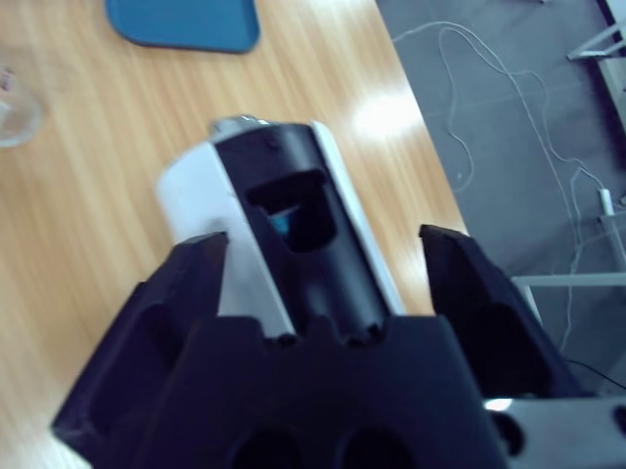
### Report the point-to-point distance between the surface at (44, 34) and the surface at (402, 170). Round it.
approx 0.5 m

### Determine whether the surface at (605, 228) is positioned farther from the camera than the surface at (552, 321). (Y/N)
Y

### Which one's nearer, the surface at (270, 75) or the surface at (554, 210)?
It looks like the surface at (270, 75) is nearer.

### What's the depth to the surface at (489, 34)? Round it.
The camera is 2.0 m from the surface at (489, 34).

### distance camera the surface at (402, 170)
Round it.
The surface at (402, 170) sits about 0.5 m away.

### Now find how far the surface at (554, 210) is from the surface at (552, 321). Round it.
I'd say 0.8 m.

